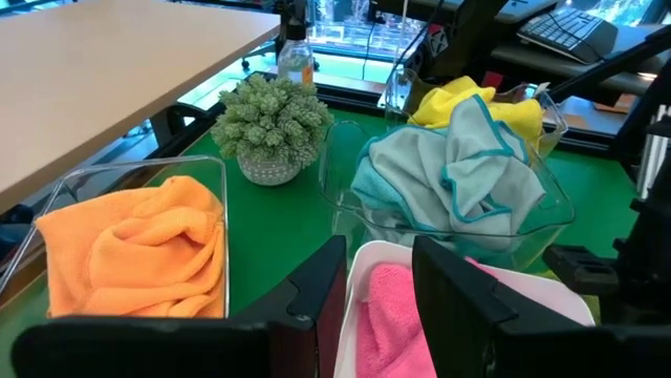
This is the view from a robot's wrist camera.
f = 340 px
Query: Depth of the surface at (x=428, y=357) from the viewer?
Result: 265 millimeters
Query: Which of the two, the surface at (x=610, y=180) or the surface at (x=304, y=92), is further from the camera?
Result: the surface at (x=610, y=180)
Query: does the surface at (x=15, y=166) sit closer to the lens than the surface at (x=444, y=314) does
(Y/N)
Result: N
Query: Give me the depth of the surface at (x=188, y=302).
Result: 247 millimeters
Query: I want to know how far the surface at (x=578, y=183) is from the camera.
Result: 543 millimeters
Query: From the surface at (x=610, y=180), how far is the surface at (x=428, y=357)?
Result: 501 millimeters
